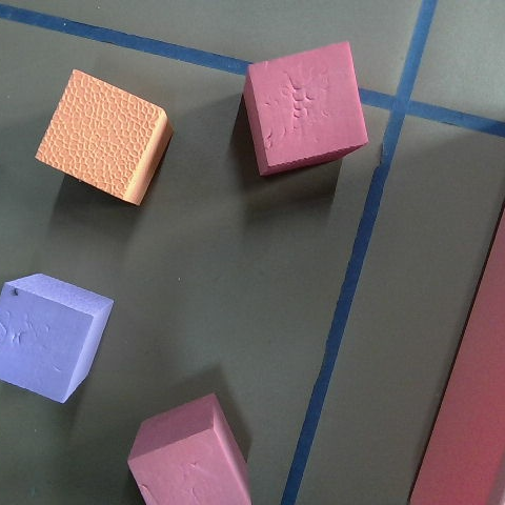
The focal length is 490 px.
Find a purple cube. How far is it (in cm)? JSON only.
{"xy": [49, 321], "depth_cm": 30.0}
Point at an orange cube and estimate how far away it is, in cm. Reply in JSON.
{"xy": [107, 137], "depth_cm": 29.1}
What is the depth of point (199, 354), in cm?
35.3
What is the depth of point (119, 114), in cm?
29.0
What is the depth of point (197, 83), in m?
0.343
